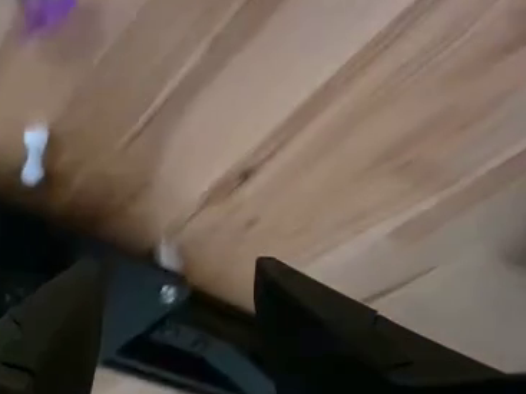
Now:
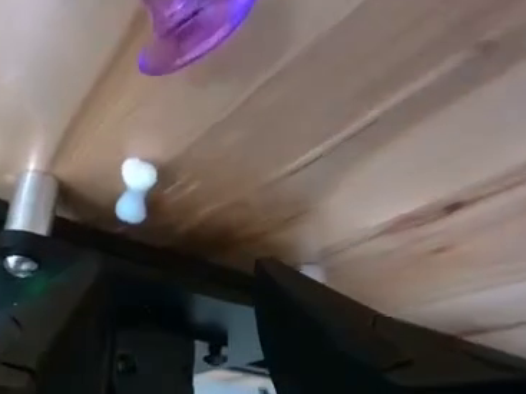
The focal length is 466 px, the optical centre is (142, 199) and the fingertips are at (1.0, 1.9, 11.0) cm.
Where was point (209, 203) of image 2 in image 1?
[78, 176]
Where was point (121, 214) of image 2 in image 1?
[25, 175]
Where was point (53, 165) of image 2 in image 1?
out of view
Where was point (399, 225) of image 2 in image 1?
[214, 196]
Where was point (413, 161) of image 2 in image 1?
[205, 131]
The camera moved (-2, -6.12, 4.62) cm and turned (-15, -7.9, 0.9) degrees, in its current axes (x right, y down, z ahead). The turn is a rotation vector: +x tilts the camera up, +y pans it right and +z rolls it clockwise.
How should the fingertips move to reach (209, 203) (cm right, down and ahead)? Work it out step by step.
Same point in image 1: (78, 176)
Lens distortion: small
With the camera's turn undone = (78, 176) rotated by (15, 7.9, -0.9) degrees = (140, 50)
Shift in y = 50 - 203 = -153 px
Pixels from centre = 50 - 199 = -149 px
Depth = (focal length * move down - pixels from centre * move ahead) / shift = (466 * (-6.12) - (-149) * 4.62) / (-153) = (-2851.92 - (-688.38)) / (-153) = -2163.54 / (-153) = 14.1 cm
Right of the camera = (x - centre x) * depth / focal length = (209 - 142) * 14.1 / 466 = 2.0 cm
Down from the camera = (y - centre y) * depth / focal length = (203 - 199) * 14.1 / 466 = 0.1 cm
From the fingertips = (right, down, depth) - fingertips = (2.0, 0.1, 14.1) - (1.0, 1.9, 11.0) = (1.0, -1.8, 3.1) cm
Is that point where the fingertips would close? no
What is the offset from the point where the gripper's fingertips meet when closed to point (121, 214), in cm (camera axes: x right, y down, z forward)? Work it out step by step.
Same point in image 1: (25, 175)
Lens distortion: small
With the camera's turn undone = (25, 175) rotated by (15, 7.9, -0.9) degrees = (86, 52)
Shift in y = 52 - 214 = -162 px
Pixels from centre = 52 - 199 = -147 px
Depth = (focal length * move down - pixels from centre * move ahead) / shift = (466 * (-6.12) - (-147) * 4.62) / (-162) = (-2851.92 - (-679.14)) / (-162) = -2172.78 / (-162) = 13.4 cm
Right of the camera = (x - centre x) * depth / focal length = (121 - 142) * 13.4 / 466 = -0.6 cm
Down from the camera = (y - centre y) * depth / focal length = (214 - 199) * 13.4 / 466 = 0.4 cm
From the fingertips = (right, down, depth) - fingertips = (-0.6, 0.4, 13.4) - (1.0, 1.9, 11.0) = (-1.6, -1.5, 2.4) cm
Is that point where the fingertips would close? no
